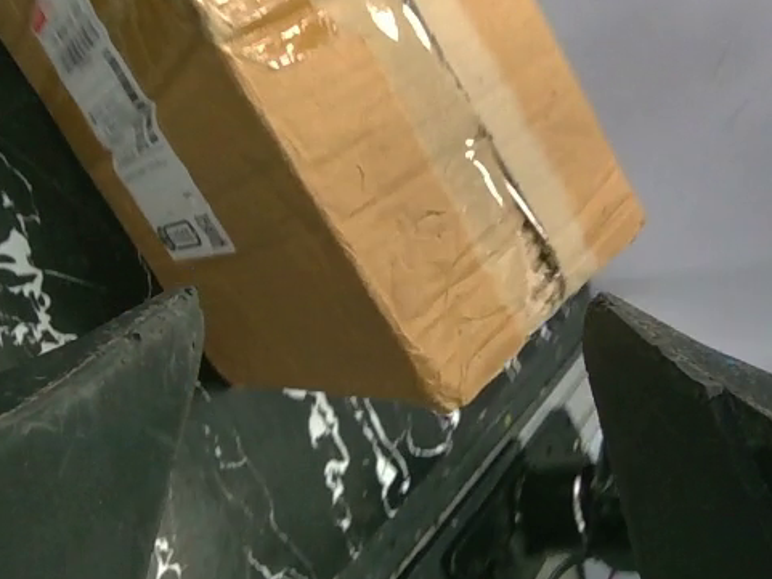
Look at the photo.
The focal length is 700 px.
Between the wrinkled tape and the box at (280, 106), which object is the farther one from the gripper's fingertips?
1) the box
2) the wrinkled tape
2
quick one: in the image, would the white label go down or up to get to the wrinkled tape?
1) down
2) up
2
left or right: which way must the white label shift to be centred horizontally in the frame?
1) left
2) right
2
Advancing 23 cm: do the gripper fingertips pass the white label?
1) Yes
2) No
1
